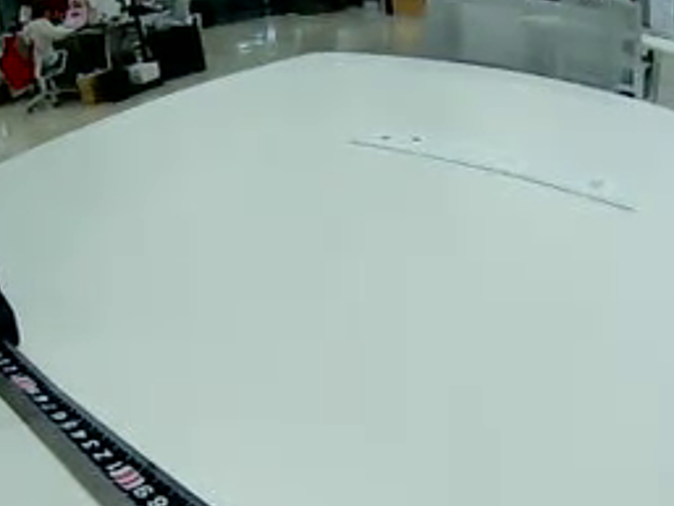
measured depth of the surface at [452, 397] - 0.258 m
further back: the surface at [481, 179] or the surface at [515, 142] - The surface at [515, 142]
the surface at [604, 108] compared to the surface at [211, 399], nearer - The surface at [211, 399]
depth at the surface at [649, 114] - 0.818 m
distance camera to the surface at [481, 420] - 0.244 m
